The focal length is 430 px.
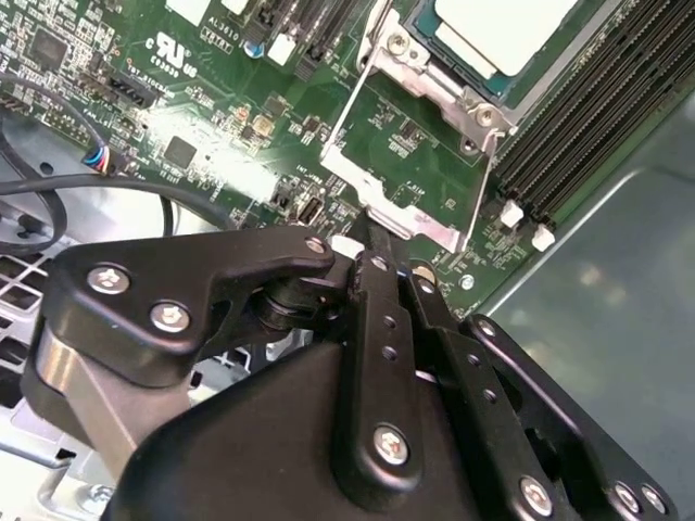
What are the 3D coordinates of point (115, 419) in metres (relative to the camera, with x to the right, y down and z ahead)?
(-0.033, 0.023, 0.061)

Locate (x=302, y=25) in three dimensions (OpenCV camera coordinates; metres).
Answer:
(-0.016, -0.088, 0.161)

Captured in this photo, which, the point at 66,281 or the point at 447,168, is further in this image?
the point at 447,168

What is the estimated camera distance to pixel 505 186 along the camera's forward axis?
0.611 ft

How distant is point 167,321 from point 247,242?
0.115 feet

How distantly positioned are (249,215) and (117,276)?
0.431 ft

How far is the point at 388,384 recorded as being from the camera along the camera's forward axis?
0.074 metres

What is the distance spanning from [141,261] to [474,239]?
0.549ft

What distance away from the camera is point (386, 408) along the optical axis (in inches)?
2.69

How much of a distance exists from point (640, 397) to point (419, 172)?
0.190 m

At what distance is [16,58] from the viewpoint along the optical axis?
16.5 cm

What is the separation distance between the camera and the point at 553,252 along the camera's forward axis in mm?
207

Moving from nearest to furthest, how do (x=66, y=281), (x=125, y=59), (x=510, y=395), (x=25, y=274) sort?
(x=66, y=281)
(x=510, y=395)
(x=125, y=59)
(x=25, y=274)

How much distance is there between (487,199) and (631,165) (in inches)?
2.70

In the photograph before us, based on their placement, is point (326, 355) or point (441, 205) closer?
point (326, 355)

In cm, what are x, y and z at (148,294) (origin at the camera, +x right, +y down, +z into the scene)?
(-3.3, 0.6, 7.1)

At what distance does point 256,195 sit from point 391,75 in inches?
3.07

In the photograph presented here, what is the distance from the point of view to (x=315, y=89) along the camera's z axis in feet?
0.578

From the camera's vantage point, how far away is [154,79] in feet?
0.562

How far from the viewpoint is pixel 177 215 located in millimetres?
212

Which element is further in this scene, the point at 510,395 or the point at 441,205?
the point at 441,205

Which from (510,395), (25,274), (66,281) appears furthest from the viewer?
(25,274)

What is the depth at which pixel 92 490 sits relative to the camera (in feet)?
0.521
